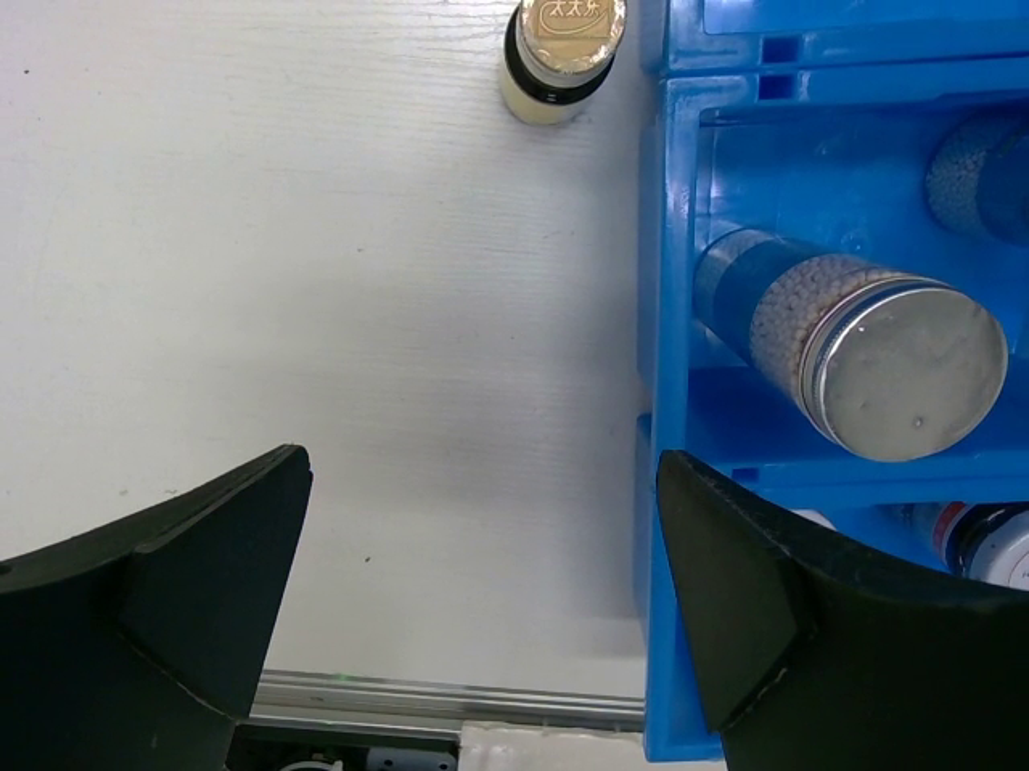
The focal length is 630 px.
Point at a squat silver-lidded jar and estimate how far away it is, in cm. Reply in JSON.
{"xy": [891, 360], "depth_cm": 18.8}
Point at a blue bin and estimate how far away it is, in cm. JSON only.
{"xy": [812, 156], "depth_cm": 30.9}
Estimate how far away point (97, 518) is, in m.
0.397
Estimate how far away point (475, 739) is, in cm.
45.2
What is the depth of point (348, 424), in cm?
37.0
